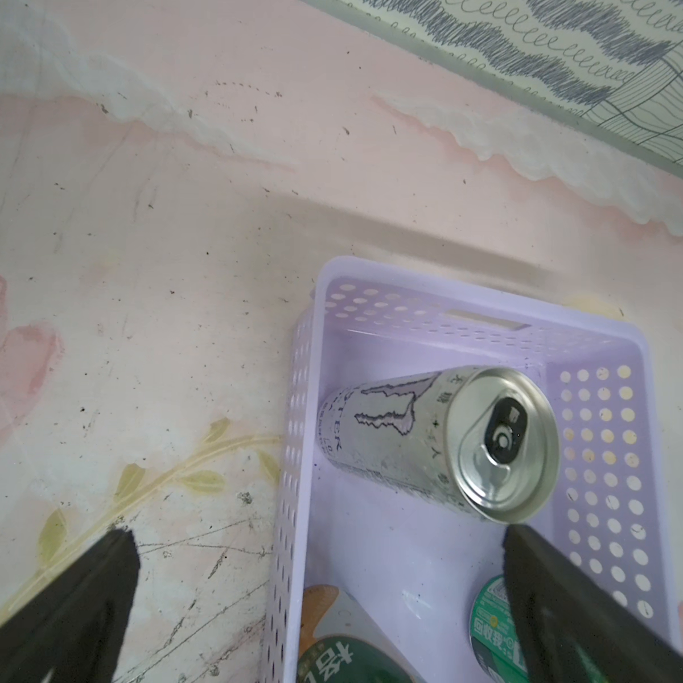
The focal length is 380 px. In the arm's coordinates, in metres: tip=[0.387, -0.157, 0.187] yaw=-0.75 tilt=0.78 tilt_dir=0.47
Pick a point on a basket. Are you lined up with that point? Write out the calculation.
Basket: at (389, 321)
Going straight down, the gripper lands at: (236, 483)
Offset right in the image ~ 0.099 m
Offset up in the image ~ 0.102 m
Image right, in the arm's axes = (cos(yaw), sin(yaw)) = (cos(-0.75), sin(-0.75)) = (0.732, -0.682)
Image up, in the arm's axes = (-sin(yaw), cos(yaw)) = (0.682, 0.732)
Move = offset right * image right + offset up * image up = 0.099 * (0.732, -0.682) + 0.102 * (0.682, 0.732) = (0.142, 0.007) m
New position = tip + move = (0.387, -0.157) + (0.142, 0.007) = (0.529, -0.150) m
Distance to move = sqrt(0.142**2 + 0.007**2) = 0.142 m
Lined up (within 0.02 m)? 0.142 >= 0.02, so no
